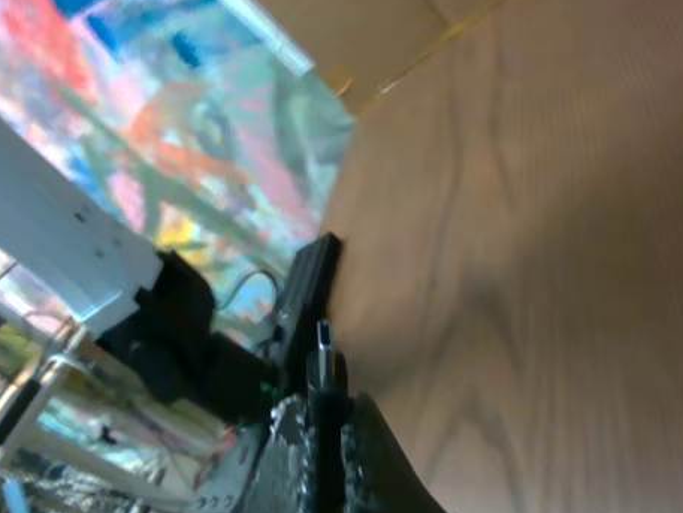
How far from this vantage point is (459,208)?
1.405 ft

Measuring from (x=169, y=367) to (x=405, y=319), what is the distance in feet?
0.596

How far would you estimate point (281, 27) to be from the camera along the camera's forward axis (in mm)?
768

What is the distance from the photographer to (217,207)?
1.085 meters

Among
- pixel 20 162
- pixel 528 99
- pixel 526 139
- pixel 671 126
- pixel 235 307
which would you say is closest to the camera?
pixel 20 162

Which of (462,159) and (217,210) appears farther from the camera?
(217,210)

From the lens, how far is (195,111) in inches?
35.93

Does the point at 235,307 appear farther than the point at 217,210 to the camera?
Yes

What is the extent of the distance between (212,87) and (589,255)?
29.60 inches

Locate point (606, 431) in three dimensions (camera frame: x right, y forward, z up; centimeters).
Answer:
(12.2, 22.9, -8.1)

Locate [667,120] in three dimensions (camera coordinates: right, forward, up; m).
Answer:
(0.209, 0.321, 0.088)

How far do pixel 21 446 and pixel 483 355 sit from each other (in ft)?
4.556

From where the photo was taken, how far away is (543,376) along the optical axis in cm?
27.0

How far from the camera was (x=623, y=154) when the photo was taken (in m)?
0.329

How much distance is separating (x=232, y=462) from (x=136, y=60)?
760 mm

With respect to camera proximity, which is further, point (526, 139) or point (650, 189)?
point (526, 139)

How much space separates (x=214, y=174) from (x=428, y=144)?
595mm

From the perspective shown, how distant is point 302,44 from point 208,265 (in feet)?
2.126

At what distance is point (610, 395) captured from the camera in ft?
0.780

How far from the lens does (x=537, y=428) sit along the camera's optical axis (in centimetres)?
25.3

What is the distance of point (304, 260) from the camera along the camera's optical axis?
54.4cm

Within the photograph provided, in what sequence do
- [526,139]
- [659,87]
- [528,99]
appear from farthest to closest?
[528,99] → [526,139] → [659,87]

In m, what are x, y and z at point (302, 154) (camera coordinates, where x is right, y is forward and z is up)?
(-0.076, 0.934, 0.196)
